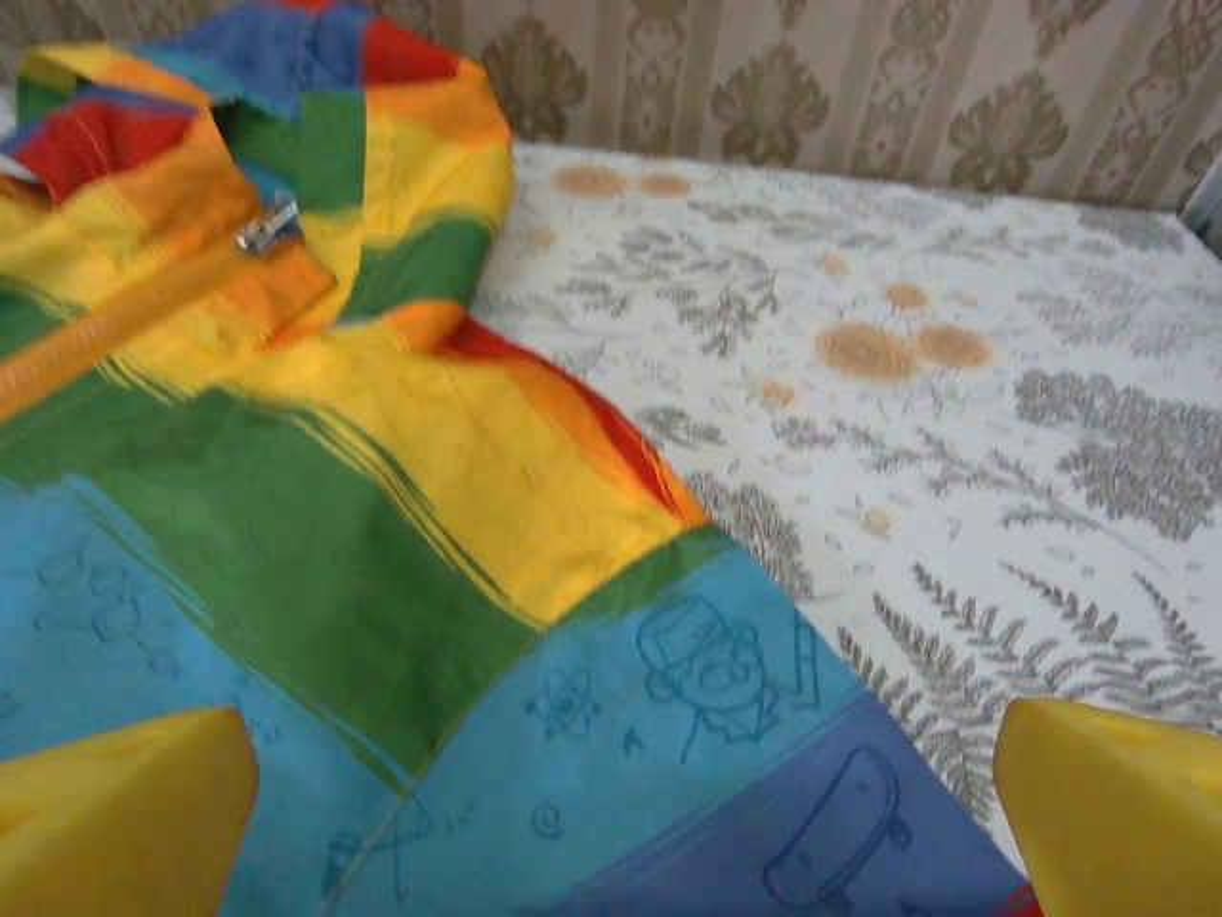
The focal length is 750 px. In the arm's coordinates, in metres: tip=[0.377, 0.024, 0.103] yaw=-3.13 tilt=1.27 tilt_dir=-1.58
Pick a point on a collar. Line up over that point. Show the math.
Collar: at (287, 287)
Spot straight below the gripper: below the image
Gap right in the image ~ -0.120 m
Gap up in the image ~ 0.207 m
Image right, in the arm's axes = (cos(yaw), sin(yaw)) = (cos(-3.13), sin(-3.13)) = (-1.000, -0.012)
Image up, in the arm's axes = (-sin(yaw), cos(yaw)) = (0.012, -1.000)
Move = gap right * image right + gap up * image up = -0.120 * (-1.000, -0.012) + 0.207 * (0.012, -1.000) = (0.122, -0.206) m
Goal = tip + move = (0.377, 0.024) + (0.122, -0.206) = (0.499, -0.182) m
Length of the move = sqrt(0.122**2 + (-0.206)**2) = 0.239 m
Lined up before moving (within 0.02 m)? 0.239 >= 0.02, so no
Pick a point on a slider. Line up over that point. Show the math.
Slider: at (268, 224)
Spot straight below the gripper: below the image
Gap right in the image ~ -0.128 m
Gap up in the image ~ 0.224 m
Image right, in the arm's axes = (cos(yaw), sin(yaw)) = (cos(-3.13), sin(-3.13)) = (-1.000, -0.012)
Image up, in the arm's axes = (-sin(yaw), cos(yaw)) = (0.012, -1.000)
Move = gap right * image right + gap up * image up = -0.128 * (-1.000, -0.012) + 0.224 * (0.012, -1.000) = (0.131, -0.222) m
Goal = tip + move = (0.377, 0.024) + (0.131, -0.222) = (0.508, -0.198) m
Length of the move = sqrt(0.131**2 + (-0.222)**2) = 0.258 m
Lined up before moving (within 0.02 m)? 0.258 >= 0.02, so no
